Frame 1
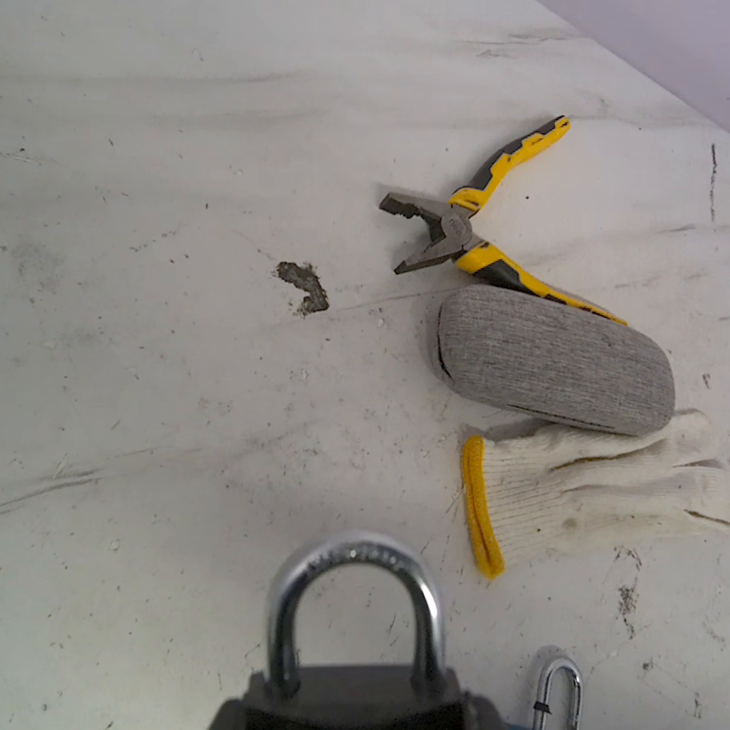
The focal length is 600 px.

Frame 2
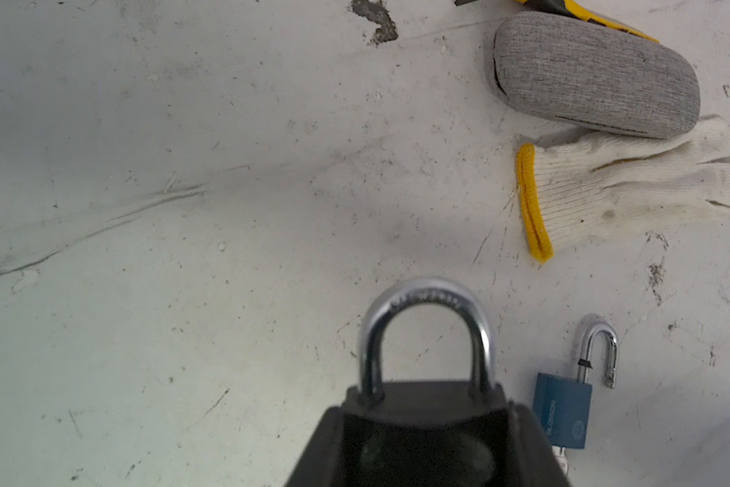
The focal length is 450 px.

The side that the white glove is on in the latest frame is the right.
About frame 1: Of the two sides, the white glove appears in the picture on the right.
